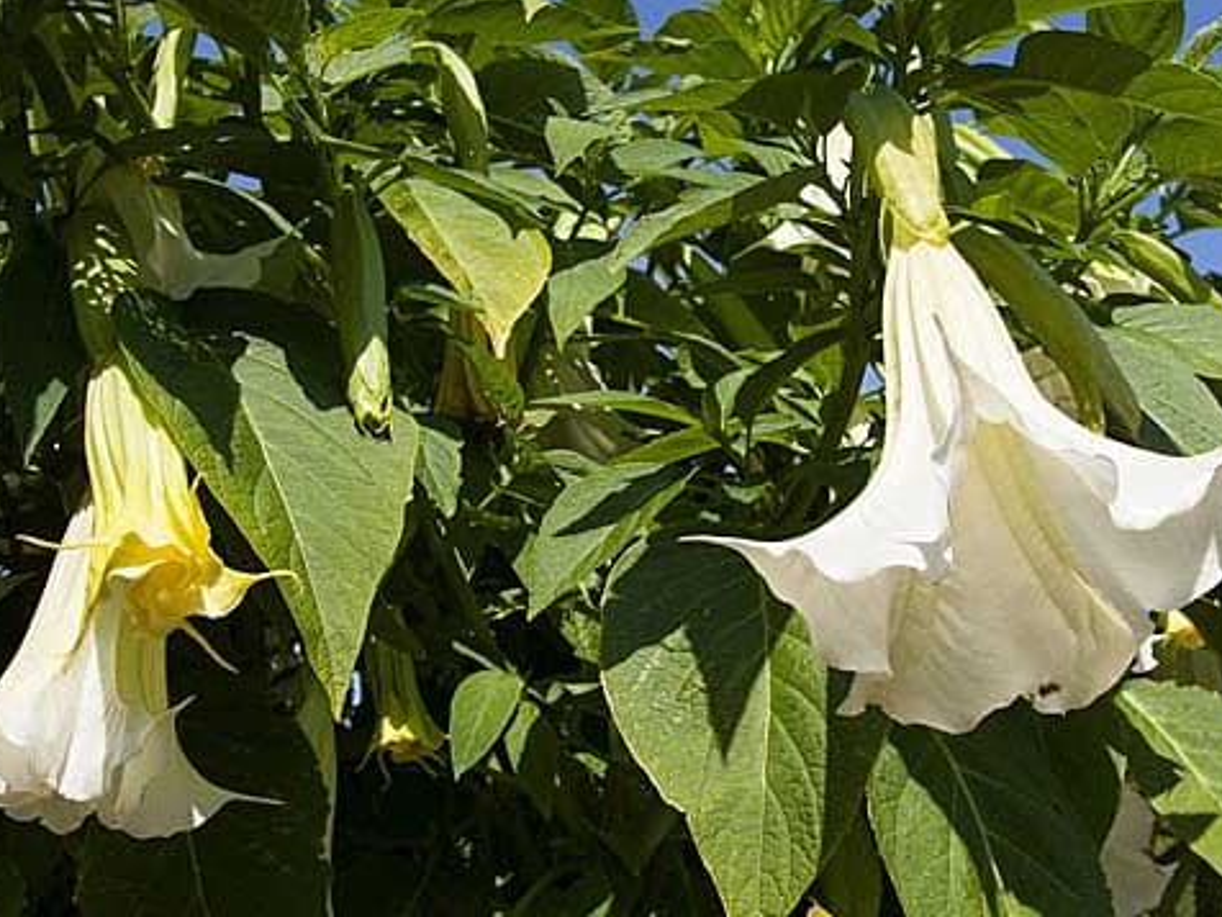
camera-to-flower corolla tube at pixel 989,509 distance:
1.18 meters.
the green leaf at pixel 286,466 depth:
1.24 meters.
